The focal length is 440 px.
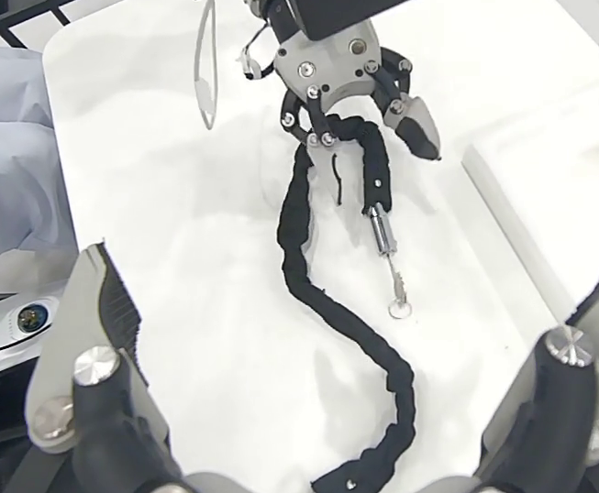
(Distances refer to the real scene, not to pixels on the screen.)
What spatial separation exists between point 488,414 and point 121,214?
1.337 ft

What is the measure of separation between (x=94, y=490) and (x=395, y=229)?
14.75 inches

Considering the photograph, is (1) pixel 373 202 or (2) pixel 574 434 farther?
(1) pixel 373 202

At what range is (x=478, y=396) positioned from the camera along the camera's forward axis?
36.0cm

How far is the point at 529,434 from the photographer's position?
70 millimetres

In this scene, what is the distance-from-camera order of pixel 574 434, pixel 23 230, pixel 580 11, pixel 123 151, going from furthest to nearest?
pixel 580 11
pixel 23 230
pixel 123 151
pixel 574 434

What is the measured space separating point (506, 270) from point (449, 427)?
0.15m

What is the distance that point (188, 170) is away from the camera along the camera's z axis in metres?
0.48

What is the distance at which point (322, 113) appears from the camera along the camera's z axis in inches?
12.27

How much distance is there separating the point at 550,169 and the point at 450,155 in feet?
0.33

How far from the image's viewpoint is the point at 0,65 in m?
0.69

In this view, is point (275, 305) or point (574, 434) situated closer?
point (574, 434)

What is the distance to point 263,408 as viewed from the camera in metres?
0.39

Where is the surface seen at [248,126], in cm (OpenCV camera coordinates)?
(-6.0, -13.4, 48.8)

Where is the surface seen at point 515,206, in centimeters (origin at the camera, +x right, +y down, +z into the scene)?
(18.9, -3.5, 36.4)

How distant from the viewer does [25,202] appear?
0.67 meters

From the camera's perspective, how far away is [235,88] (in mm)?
508

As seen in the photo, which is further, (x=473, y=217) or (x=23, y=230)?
(x=23, y=230)

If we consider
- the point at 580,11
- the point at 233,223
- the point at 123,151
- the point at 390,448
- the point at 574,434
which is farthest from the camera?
the point at 580,11

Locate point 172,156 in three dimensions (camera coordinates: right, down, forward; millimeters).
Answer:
(-142, -101, 494)

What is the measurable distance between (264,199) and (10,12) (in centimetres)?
87.8

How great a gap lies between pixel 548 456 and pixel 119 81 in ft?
1.94

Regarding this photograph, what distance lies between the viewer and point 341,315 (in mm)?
388
